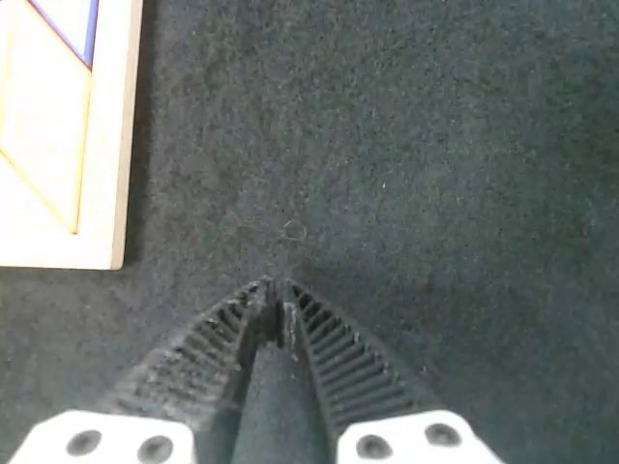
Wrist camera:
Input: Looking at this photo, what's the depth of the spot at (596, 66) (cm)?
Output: 13.8 centimetres or so.
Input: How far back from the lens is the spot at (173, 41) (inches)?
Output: 5.5 inches, roughly.
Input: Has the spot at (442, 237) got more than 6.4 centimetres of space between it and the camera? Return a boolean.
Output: True
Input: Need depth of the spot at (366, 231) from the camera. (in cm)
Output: 13.5 centimetres or so.
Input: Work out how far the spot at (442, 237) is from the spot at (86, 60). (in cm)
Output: Just about 12.3 centimetres.
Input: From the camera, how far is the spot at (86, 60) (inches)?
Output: The spot at (86, 60) sits about 5.4 inches away.
